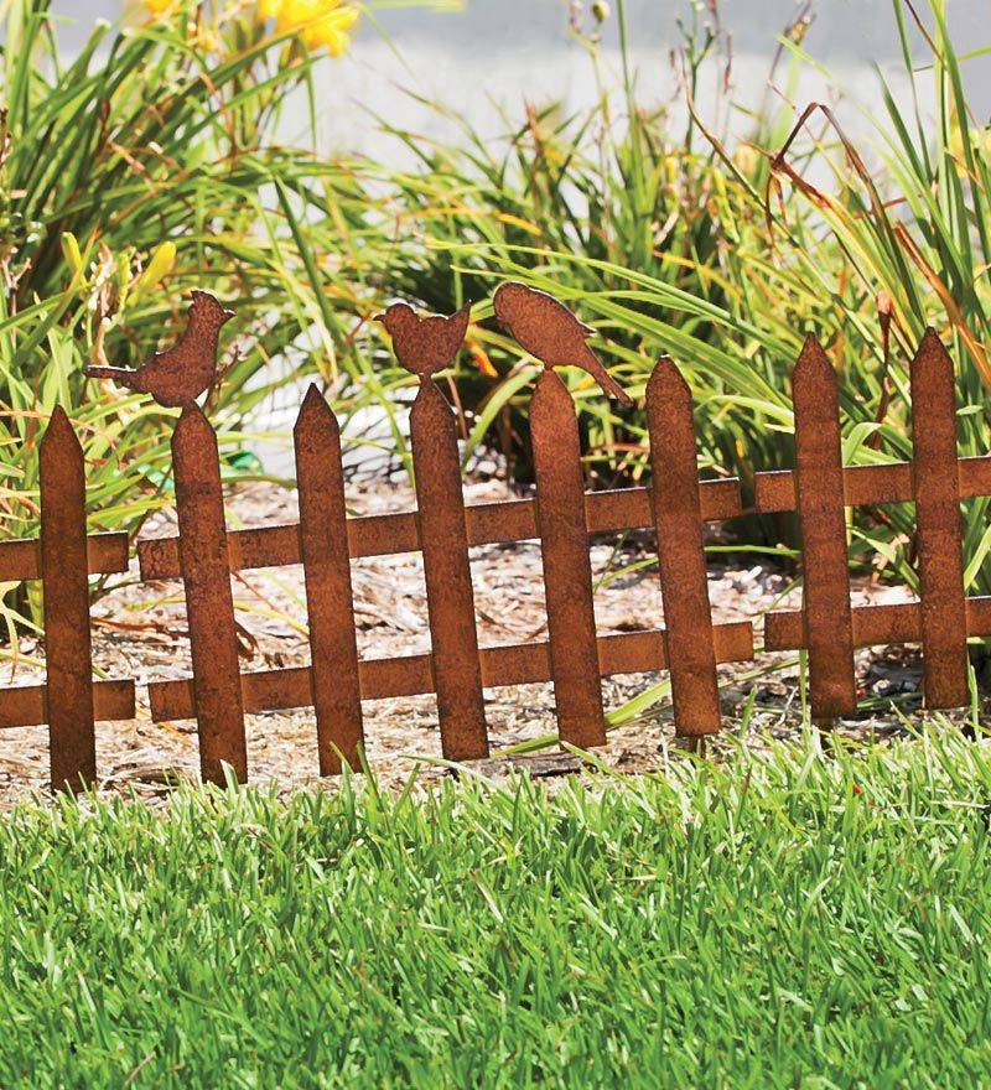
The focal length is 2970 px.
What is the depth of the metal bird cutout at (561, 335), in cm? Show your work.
Endpoints: (498, 286), (629, 403)
True size ≈ 33.3 cm
Size in the image = √((629 − 498)² + (403 − 286)²) = 176 px
Distance = focal length × true size ÷ size in the image = 2970 × 33.3 ÷ 176 = 561.9 cm
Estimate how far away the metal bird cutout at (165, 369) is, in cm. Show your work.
Endpoints: (96, 378), (214, 295)
True size ≈ 27.0 cm
Size in the image = √((214 − 96)² + (378 − 295)²) = 144 px
Distance = focal length × true size ÷ size in the image = 2970 × 27.0 ÷ 144 = 556.9 cm
